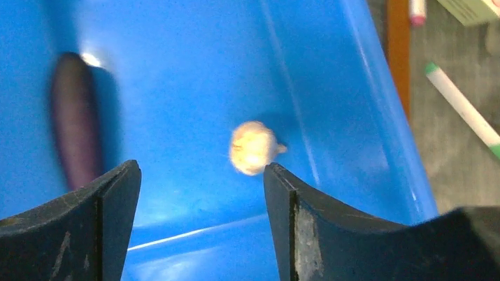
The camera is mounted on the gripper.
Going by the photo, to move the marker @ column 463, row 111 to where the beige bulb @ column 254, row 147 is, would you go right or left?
Left.
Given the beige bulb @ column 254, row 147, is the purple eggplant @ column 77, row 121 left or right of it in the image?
Left.
